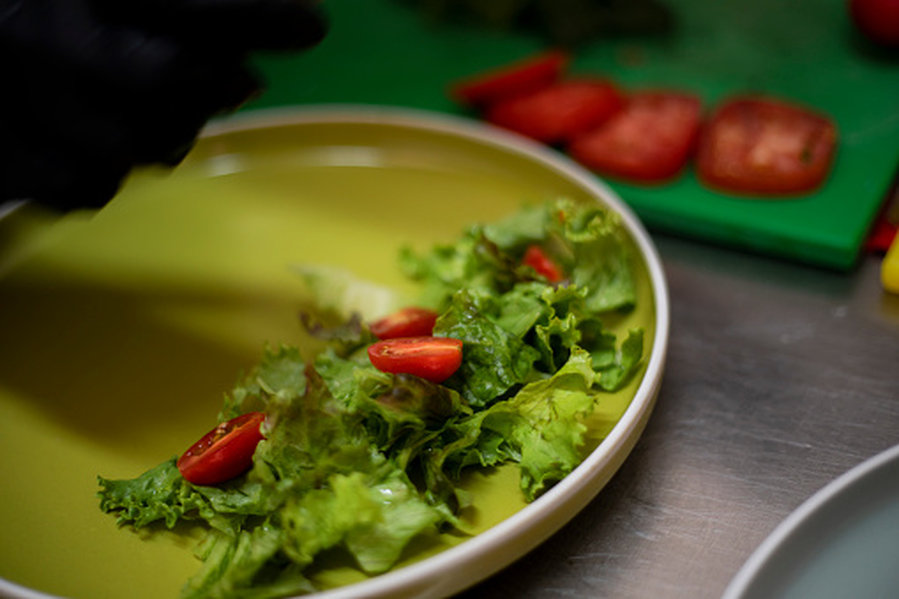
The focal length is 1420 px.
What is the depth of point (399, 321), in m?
0.518
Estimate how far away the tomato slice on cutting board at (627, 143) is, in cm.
62.1
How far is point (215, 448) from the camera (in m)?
0.474
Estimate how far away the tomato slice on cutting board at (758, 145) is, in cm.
60.6
